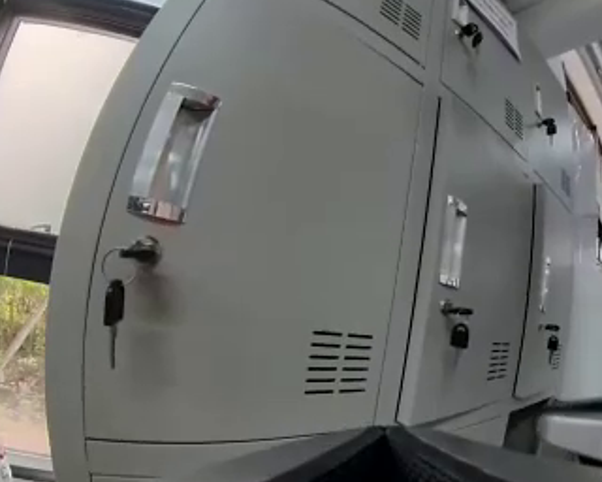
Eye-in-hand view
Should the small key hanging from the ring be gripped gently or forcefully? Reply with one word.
Gently

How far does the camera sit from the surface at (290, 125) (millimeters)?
approximately 259 millimeters

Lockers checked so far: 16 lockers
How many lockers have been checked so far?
So far, 16 lockers have been checked.

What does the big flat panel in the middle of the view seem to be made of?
It seems to be made of painted sheet metal.

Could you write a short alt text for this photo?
A tilted close-up of a bank of grey lockers beside a window.

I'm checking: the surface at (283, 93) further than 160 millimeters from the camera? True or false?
true

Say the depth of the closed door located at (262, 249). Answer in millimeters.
approximately 238 millimeters

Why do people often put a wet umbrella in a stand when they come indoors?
They do it so the water drips into the stand instead of making the floor wet and slippery.

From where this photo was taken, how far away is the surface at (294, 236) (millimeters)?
approximately 249 millimeters

